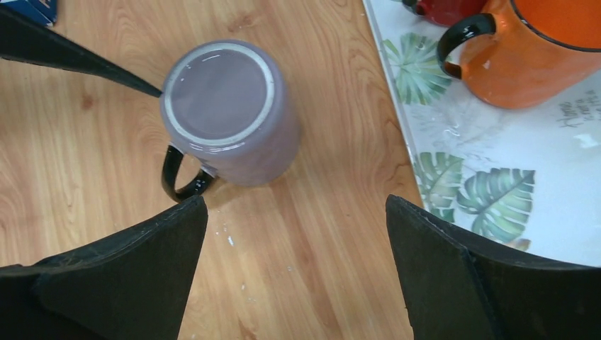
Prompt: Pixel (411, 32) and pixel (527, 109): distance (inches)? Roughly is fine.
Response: 5

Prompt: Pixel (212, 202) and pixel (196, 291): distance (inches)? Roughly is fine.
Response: 3

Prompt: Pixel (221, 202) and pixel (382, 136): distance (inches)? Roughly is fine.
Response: 6

